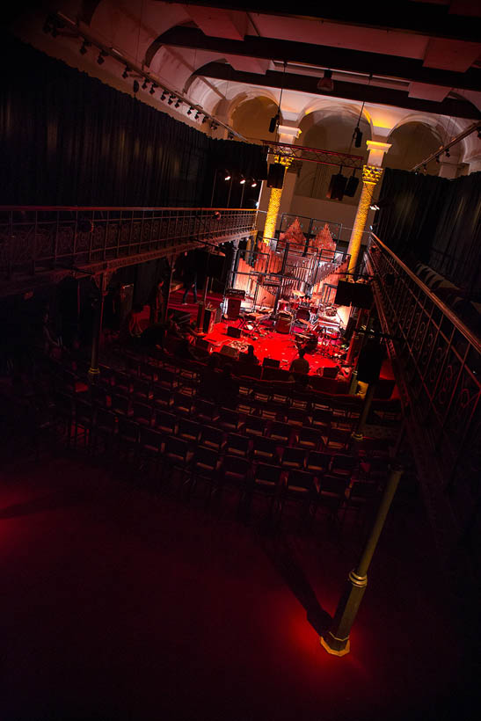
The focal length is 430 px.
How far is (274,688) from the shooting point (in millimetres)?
4652

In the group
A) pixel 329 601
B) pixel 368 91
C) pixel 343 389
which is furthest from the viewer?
pixel 368 91

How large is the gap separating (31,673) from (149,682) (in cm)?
118

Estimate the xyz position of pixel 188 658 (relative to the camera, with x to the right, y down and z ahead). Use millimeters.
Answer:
(-572, 3280, 4793)

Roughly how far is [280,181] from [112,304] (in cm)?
810

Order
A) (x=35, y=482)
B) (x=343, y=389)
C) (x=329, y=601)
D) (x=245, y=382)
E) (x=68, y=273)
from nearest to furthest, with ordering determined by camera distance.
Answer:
(x=329, y=601)
(x=35, y=482)
(x=68, y=273)
(x=245, y=382)
(x=343, y=389)

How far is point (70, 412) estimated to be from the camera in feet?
25.0

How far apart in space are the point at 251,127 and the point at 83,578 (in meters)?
26.8

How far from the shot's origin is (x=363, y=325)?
1656 centimetres

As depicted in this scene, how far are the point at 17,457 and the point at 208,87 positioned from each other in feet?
64.6

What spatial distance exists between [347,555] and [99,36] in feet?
43.7

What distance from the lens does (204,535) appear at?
6.50m

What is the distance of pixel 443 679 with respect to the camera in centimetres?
499

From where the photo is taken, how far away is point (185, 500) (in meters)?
7.11

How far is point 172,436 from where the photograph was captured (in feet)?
23.1

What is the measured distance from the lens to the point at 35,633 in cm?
473

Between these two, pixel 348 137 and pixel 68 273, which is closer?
pixel 68 273

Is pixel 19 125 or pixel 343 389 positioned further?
pixel 343 389

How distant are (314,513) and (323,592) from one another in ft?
4.10

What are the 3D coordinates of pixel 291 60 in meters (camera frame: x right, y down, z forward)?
(1.45, -8.56, 12.40)

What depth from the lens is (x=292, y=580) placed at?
19.7 feet

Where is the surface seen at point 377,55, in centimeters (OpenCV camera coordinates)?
(399, -887, 1266)

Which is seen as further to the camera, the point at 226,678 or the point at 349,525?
the point at 349,525
